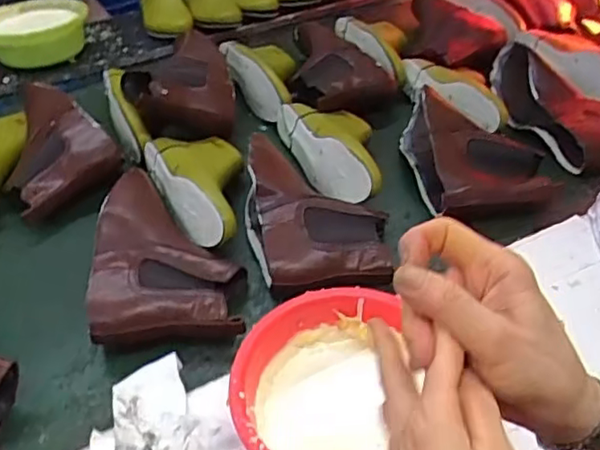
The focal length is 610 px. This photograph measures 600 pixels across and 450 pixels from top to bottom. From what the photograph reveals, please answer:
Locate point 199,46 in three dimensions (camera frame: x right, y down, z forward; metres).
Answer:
(-0.160, -0.285, 0.984)

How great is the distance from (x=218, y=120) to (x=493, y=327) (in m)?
0.682

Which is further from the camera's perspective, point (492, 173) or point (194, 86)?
point (194, 86)

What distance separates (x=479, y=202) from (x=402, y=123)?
0.814 ft

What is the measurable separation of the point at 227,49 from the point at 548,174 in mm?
587

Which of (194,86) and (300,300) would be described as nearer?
(300,300)

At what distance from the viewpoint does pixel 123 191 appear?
0.745 m

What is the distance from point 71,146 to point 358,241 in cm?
44.3

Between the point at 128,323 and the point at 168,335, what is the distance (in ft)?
0.140

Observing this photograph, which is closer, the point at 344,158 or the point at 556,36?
the point at 344,158

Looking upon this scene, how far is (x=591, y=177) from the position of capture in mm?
849

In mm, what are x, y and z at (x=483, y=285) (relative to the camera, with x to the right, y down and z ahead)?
(102, 34, 339)

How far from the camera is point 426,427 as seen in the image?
292mm

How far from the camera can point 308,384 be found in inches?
21.59

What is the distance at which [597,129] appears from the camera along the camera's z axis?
2.820 ft

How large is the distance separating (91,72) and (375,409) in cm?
86.2

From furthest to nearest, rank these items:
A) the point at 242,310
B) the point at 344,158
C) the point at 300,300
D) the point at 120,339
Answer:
the point at 344,158
the point at 242,310
the point at 120,339
the point at 300,300

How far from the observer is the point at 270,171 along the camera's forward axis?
2.499 feet

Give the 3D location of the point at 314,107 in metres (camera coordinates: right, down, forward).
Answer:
(0.022, -0.180, 0.939)

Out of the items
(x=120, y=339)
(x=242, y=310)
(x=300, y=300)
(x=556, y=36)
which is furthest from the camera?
(x=556, y=36)

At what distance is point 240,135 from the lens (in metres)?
0.954

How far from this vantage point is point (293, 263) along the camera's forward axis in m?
0.696

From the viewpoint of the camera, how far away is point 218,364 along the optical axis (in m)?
0.642
